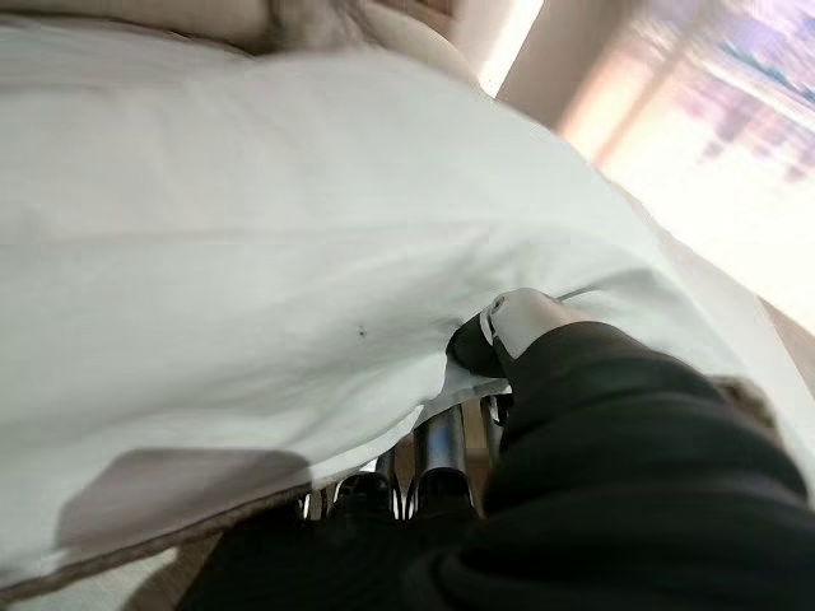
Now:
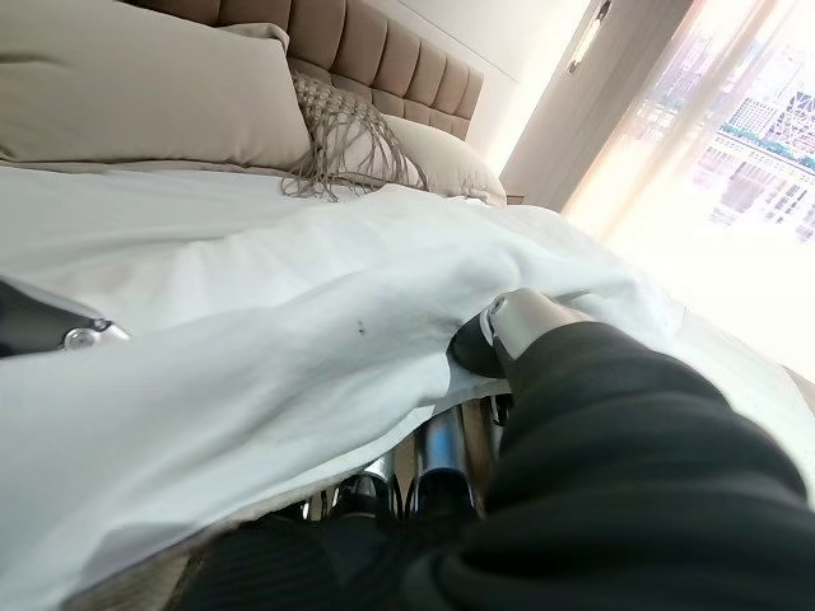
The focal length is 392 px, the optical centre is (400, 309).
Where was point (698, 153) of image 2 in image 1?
[697, 77]
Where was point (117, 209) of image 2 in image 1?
[30, 54]
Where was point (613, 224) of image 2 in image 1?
[604, 157]
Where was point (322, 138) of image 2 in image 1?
[280, 9]
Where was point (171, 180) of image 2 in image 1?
[99, 37]
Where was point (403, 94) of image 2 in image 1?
out of view
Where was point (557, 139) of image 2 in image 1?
[553, 57]
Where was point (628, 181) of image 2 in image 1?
[624, 109]
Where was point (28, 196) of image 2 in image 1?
out of view
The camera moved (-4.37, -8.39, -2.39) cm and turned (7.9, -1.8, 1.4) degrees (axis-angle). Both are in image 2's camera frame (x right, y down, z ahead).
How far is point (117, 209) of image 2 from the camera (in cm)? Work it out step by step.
Same point in image 1: (30, 54)
Lens distortion: small
Without the rotation = (30, 54) rotated by (-7.9, 1.8, -1.4) degrees = (73, 138)
Shift in y = 138 − 209 = -71 px
Pixels from centre = 138 − 309 = -171 px
Depth = (focal length × move down − pixels from centre × move ahead) / shift = (392 × (-8.39) − (-171) × (-2.39)) / (-71) = (-3288.88 − 408.69) / (-71) = -3697.57 / (-71) = 52.1 cm
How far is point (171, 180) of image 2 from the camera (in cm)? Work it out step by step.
Same point in image 1: (99, 37)
Lens distortion: small
Without the rotation = (99, 37) rotated by (-7.9, 1.8, -1.4) degrees = (135, 122)
Shift in y = 122 − 180 = -58 px
Pixels from centre = 122 − 309 = -187 px
Depth = (focal length × move down − pixels from centre × move ahead) / shift = (392 × (-8.39) − (-187) × (-2.39)) / (-58) = (-3288.88 − 446.93) / (-58) = -3735.81 / (-58) = 64.4 cm
